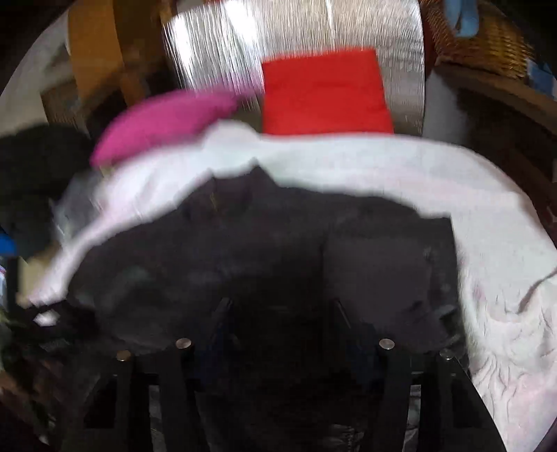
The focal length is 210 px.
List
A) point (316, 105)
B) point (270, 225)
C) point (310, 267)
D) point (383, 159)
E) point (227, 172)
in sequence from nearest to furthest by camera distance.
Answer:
point (310, 267) < point (270, 225) < point (383, 159) < point (227, 172) < point (316, 105)

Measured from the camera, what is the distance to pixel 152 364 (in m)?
0.057

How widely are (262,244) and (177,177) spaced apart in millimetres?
303

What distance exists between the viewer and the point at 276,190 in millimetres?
275

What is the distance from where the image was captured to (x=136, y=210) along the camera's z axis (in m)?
0.412

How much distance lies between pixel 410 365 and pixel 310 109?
2.013ft

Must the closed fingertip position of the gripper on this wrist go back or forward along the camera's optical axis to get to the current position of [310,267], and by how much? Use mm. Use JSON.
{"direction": "forward", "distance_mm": 50}

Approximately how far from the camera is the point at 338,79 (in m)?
0.486

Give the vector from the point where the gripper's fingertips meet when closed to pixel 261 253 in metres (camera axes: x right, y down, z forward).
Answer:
(-0.021, -0.028, 0.072)

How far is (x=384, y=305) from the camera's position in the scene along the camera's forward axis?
0.387 ft

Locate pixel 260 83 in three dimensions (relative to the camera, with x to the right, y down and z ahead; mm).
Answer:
(-82, -613, 644)

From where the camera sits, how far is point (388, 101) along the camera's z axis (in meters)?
0.595

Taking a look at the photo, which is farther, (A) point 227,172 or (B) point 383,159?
(A) point 227,172

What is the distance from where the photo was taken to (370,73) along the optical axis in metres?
0.463

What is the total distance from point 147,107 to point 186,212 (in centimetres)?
40.3

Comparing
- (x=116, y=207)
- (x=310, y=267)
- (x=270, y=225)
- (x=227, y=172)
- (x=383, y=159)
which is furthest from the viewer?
(x=116, y=207)

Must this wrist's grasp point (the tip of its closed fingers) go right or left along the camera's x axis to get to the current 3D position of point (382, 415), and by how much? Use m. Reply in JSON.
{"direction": "right", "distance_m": 0.025}

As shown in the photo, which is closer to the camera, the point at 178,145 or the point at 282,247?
the point at 282,247

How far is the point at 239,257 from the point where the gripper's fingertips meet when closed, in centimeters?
8.8

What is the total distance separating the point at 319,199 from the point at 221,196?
13.4cm

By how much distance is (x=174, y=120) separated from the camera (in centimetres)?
35.8

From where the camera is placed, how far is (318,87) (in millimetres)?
503

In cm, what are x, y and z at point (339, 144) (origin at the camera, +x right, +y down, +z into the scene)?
(12.0, -21.0, 40.4)

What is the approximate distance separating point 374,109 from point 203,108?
17.89 inches

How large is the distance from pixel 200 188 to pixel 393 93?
0.754m

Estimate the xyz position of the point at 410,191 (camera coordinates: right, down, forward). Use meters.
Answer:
(0.174, -0.071, 0.248)

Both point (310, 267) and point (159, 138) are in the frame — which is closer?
point (310, 267)
